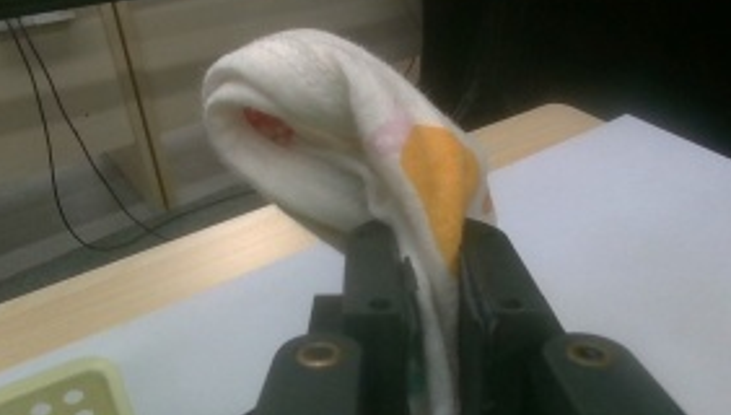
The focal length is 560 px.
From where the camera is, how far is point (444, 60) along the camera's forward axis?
5.464ft

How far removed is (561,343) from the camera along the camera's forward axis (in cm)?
7.2

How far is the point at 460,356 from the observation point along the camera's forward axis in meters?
0.09

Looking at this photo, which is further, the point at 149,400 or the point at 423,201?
the point at 149,400

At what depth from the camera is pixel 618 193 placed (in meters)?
0.55

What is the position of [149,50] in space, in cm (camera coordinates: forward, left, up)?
(139.2, 53.0, 38.3)

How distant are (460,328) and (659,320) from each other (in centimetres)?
38.6

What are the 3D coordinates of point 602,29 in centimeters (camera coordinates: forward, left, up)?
(117.8, -49.3, 36.8)

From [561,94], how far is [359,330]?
1379mm

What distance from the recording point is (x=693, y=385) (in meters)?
0.36

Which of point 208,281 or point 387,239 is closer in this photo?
point 387,239

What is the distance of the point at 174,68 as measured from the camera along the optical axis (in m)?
1.45

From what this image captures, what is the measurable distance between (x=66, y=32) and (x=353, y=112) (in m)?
1.35

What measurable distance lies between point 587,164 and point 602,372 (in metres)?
0.56

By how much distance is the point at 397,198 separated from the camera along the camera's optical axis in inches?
3.93

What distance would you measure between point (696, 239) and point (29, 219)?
5.306ft

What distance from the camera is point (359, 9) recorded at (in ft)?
5.49

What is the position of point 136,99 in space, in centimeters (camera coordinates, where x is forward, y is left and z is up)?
(141.3, 57.1, 26.7)

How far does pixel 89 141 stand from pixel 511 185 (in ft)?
3.79

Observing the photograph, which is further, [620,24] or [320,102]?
[620,24]

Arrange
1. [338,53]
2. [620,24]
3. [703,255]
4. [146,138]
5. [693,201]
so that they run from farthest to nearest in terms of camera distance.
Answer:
[146,138] → [620,24] → [693,201] → [703,255] → [338,53]

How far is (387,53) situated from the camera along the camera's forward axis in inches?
71.15

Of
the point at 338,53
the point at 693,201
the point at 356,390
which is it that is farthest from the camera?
the point at 693,201
